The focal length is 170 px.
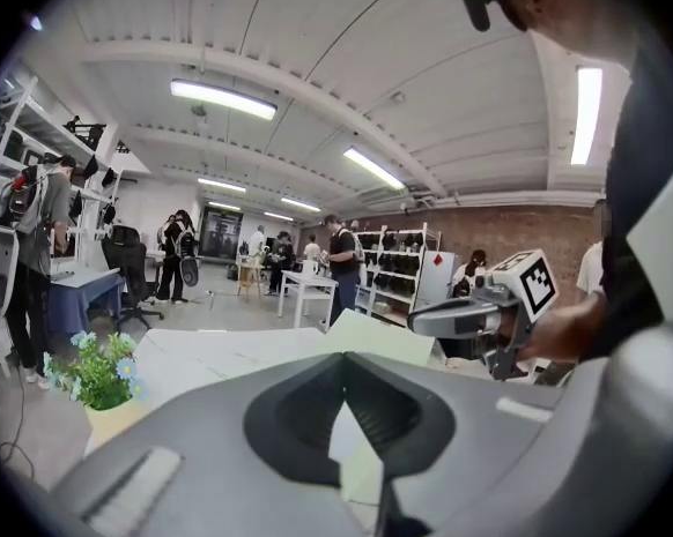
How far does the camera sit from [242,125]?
205.3 cm

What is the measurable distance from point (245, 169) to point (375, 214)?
11.792 feet

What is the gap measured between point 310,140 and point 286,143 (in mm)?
481

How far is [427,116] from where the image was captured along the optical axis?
1481mm

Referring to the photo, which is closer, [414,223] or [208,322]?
[208,322]

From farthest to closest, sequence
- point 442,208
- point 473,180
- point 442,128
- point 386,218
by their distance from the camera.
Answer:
1. point 386,218
2. point 442,208
3. point 473,180
4. point 442,128

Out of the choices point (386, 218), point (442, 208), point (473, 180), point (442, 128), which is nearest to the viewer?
point (442, 128)

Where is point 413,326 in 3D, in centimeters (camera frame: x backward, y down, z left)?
(-18.9, 6.9, -9.1)

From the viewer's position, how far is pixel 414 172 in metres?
2.477

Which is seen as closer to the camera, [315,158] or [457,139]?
[457,139]

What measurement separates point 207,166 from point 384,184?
434.6cm

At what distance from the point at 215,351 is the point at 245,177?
194.79 inches

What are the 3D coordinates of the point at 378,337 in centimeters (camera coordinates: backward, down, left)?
(-52.7, 22.4, -13.5)

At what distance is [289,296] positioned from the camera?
165.93 inches

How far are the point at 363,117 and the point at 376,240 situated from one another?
257.9cm

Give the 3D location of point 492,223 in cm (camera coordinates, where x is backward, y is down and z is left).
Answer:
(-239.5, -80.0, -274.4)

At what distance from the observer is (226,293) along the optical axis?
10.887ft

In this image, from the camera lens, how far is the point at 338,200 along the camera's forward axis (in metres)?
4.706

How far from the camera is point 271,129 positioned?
2.192m

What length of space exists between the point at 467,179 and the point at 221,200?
6.689 metres

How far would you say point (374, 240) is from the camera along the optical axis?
3.973 m

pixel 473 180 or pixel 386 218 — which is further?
pixel 386 218

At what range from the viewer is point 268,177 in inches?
156.56
